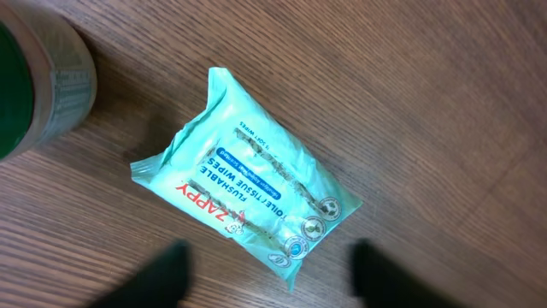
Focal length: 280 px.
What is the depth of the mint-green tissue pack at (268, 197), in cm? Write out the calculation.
Physical span: about 9.6 cm
Edge pixels: (183, 127), (320, 240)
Span in the image = sqrt((320 - 183)^2 + (240 - 127)^2) = 178 px
Distance from the camera = focal length * physical span / span in the image = 280 * 9.6 / 178 = 15.1 cm
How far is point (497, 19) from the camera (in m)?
0.189
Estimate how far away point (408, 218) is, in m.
0.223
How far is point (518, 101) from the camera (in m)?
0.213
